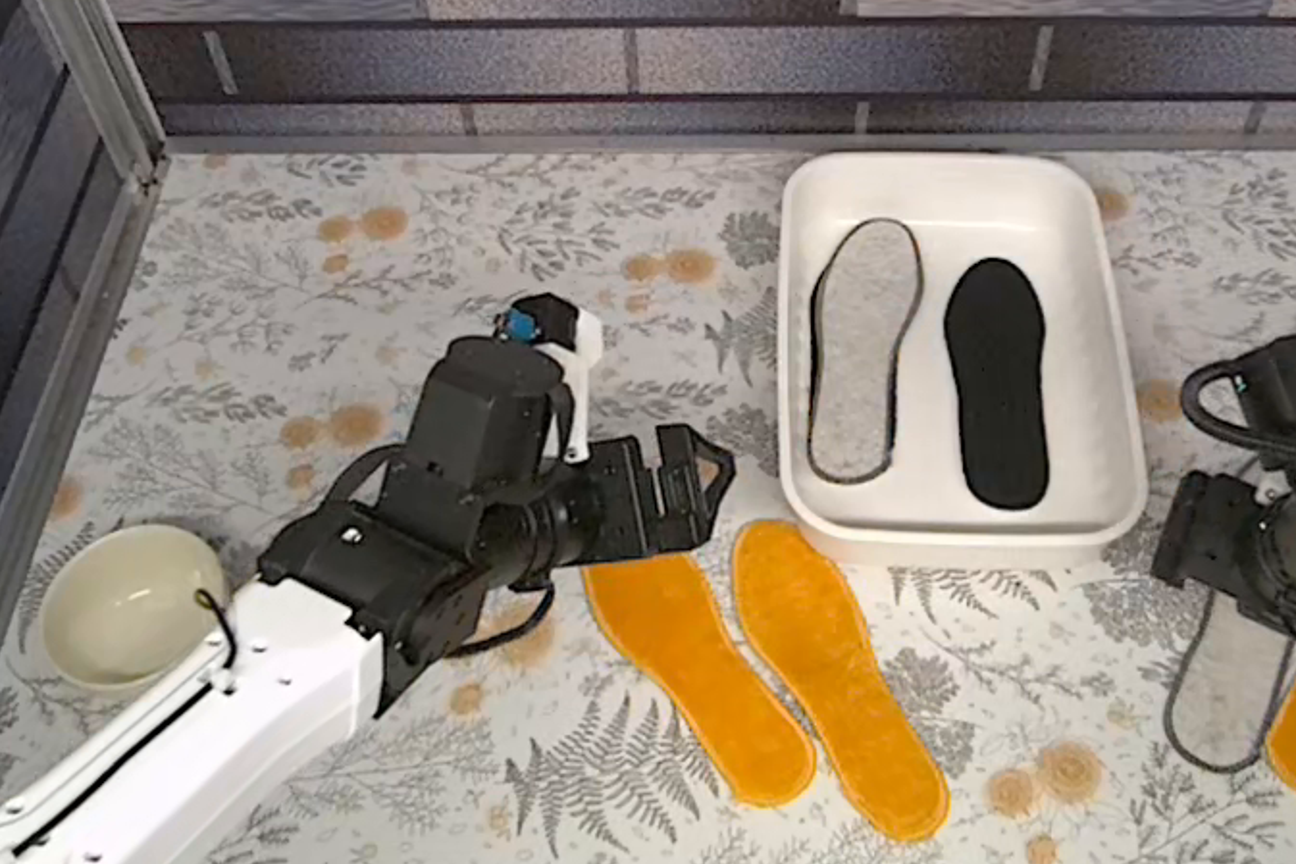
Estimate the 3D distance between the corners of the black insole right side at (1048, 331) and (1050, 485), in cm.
13.3
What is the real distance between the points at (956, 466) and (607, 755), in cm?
32.2
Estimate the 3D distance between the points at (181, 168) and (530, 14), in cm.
34.2
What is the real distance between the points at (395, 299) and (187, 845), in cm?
66.9
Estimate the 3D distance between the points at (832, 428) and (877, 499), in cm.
6.2
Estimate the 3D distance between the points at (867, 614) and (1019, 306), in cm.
29.4
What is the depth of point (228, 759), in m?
0.503
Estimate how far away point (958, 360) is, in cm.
106.6
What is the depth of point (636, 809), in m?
0.874
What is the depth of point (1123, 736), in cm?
90.6
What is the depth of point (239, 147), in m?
1.252
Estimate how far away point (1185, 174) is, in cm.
122.0
